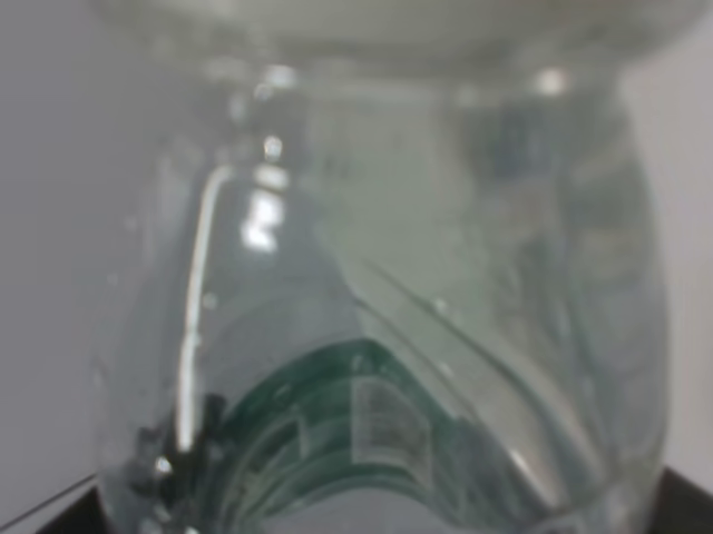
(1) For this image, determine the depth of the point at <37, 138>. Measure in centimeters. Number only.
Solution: 27.1
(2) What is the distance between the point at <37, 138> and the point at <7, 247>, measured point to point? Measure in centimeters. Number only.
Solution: 4.5
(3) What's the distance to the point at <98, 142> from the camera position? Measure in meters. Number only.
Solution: 0.280
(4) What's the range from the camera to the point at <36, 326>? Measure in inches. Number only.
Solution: 10.8
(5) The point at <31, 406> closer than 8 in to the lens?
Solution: Nope
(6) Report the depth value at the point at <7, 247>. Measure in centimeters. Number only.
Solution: 26.9
